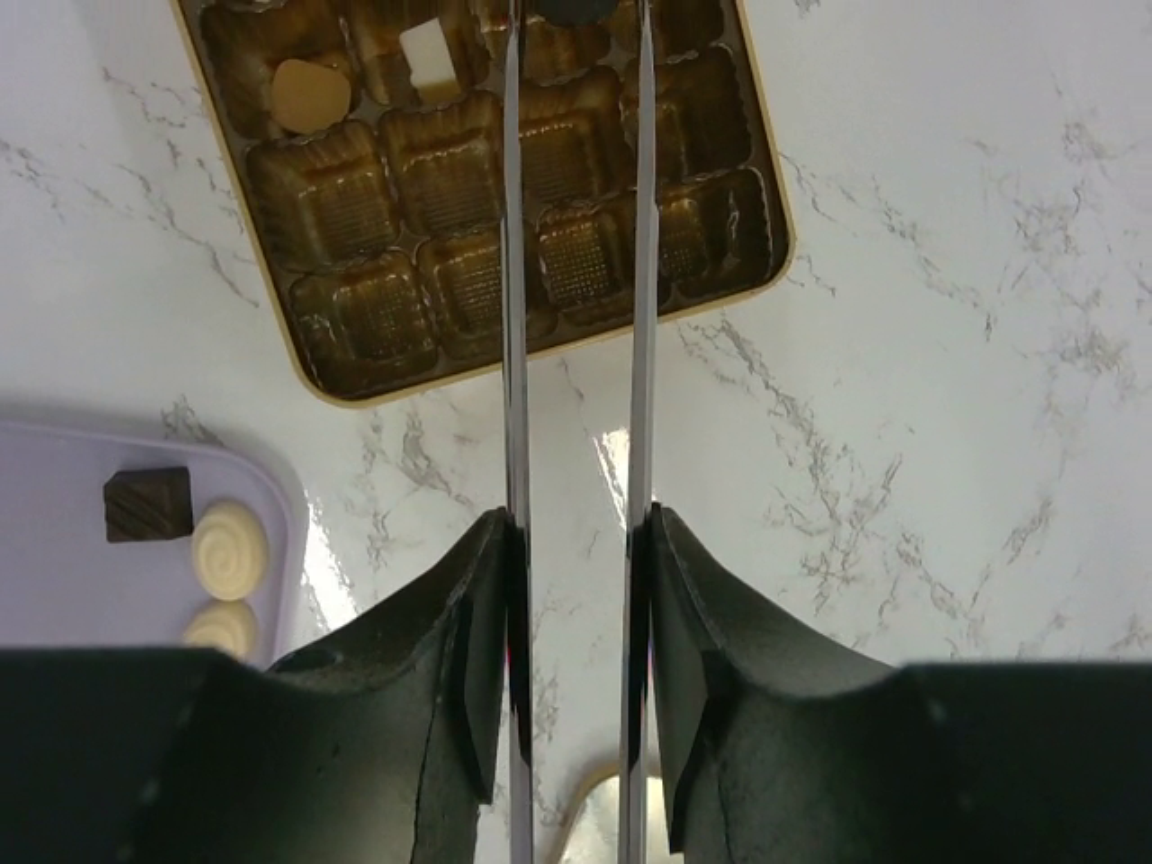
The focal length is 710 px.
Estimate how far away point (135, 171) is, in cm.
26.3
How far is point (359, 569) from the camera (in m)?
0.294
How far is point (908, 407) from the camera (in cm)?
33.7
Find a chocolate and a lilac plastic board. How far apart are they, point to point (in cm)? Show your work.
Chocolate: pixel (146, 503), depth ≈ 26.1 cm
Lilac plastic board: pixel (74, 589), depth ≈ 26.9 cm
Gap in the image plane ≈ 4.8 cm
Depth gap = 26.9 - 26.1 = 0.8 cm
Distance = √(gap in the image plane² + depth gap²) = √(4.8² + 0.8²) = 4.9 cm
